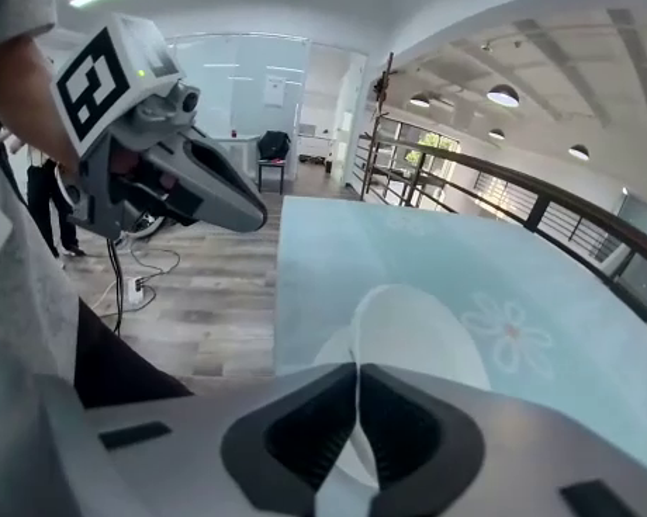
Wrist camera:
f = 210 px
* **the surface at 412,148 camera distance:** 1.84 m
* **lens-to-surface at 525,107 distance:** 3.17 m
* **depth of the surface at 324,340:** 0.20 m
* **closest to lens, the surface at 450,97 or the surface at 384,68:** the surface at 384,68
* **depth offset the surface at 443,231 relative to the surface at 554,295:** 0.20 m
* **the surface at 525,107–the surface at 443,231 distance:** 6.56 m
